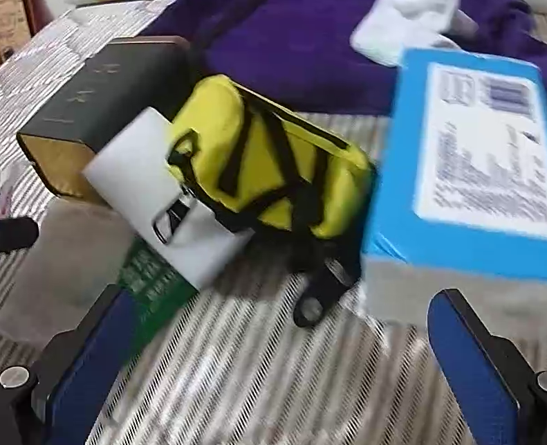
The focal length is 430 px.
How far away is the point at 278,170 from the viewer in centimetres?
20.5

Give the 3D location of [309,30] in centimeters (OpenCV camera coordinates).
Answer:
(3.4, -18.1, 37.4)

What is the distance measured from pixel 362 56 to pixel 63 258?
276 millimetres

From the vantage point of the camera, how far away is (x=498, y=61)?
0.218m

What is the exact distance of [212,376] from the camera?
196 mm

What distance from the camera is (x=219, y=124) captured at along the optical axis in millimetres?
180

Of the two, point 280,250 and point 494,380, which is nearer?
point 494,380

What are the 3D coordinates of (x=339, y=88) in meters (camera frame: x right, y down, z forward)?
(0.046, -0.091, 0.279)

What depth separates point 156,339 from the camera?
0.695 ft

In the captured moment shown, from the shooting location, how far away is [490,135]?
0.181 meters

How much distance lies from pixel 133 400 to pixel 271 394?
2.72 inches

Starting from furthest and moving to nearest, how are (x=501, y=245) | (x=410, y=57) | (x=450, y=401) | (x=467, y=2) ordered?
1. (x=467, y=2)
2. (x=410, y=57)
3. (x=450, y=401)
4. (x=501, y=245)

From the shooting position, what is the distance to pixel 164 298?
21.6cm

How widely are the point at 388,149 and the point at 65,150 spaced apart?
0.611ft

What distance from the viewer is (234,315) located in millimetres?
215

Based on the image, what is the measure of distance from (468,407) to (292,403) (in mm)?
111

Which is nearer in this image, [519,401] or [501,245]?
[519,401]

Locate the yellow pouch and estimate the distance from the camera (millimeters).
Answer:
[274,157], 208 millimeters
